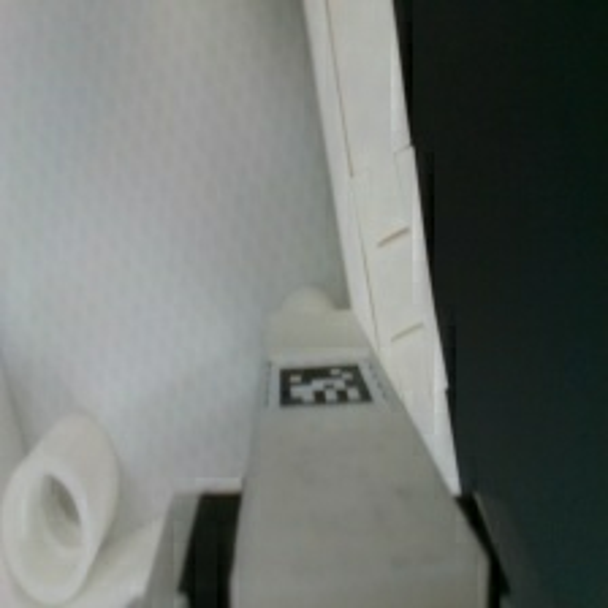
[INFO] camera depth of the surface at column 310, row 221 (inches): 7
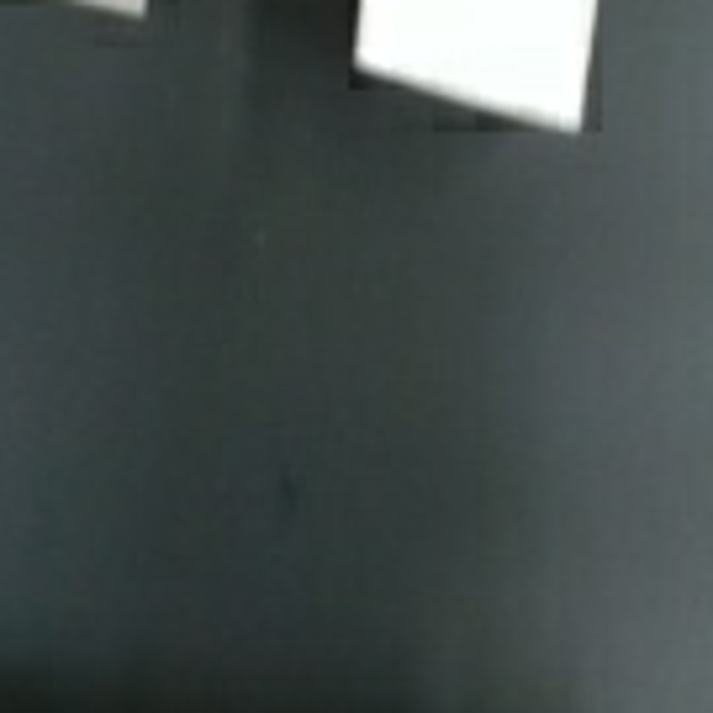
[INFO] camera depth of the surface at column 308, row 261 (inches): 6
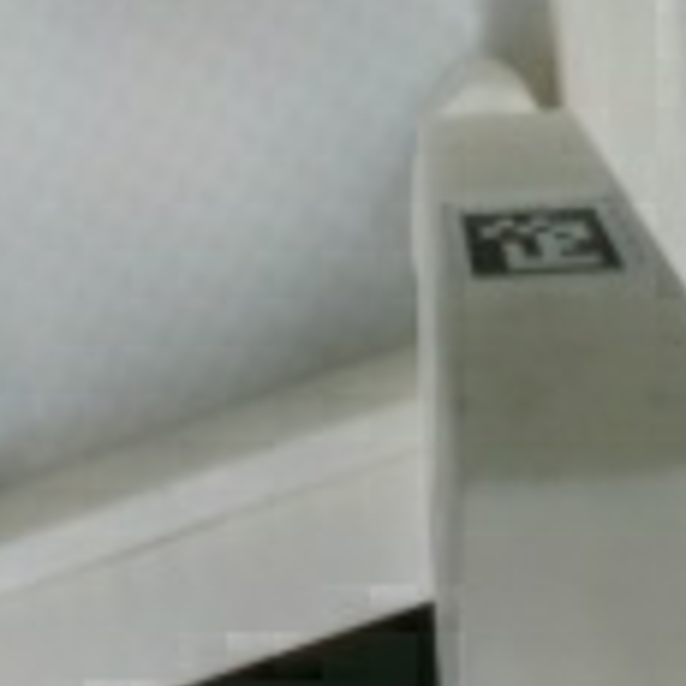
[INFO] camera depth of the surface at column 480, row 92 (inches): 8
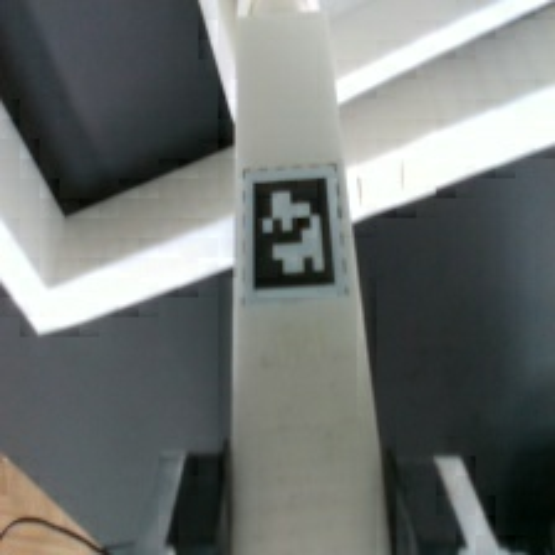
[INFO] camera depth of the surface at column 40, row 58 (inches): 7
